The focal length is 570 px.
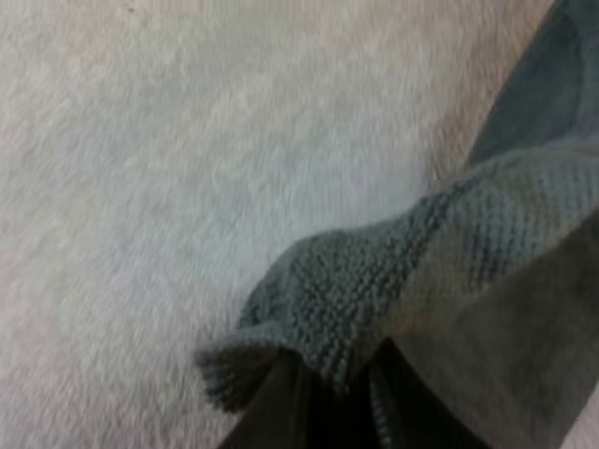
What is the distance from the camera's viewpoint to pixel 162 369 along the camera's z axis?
0.282 meters

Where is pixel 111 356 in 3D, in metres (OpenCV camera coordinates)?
(-0.098, 0.061, 0.283)

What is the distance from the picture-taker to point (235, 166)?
1.059ft

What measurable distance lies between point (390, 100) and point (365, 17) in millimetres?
64

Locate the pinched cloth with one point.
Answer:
[328, 318]

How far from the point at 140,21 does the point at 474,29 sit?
0.210 metres

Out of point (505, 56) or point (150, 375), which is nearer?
point (150, 375)

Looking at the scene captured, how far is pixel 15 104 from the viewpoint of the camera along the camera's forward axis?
33.9cm

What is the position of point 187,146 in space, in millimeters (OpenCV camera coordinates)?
(-71, -51, 328)

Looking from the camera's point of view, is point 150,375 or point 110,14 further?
point 110,14

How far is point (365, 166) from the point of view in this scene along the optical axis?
32.2cm

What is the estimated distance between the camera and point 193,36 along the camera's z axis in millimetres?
358

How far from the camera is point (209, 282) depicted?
0.297 meters

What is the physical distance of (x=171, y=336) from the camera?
28.6cm

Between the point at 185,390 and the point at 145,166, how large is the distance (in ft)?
0.417

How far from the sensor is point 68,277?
0.296 m

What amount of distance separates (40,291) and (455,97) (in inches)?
10.01
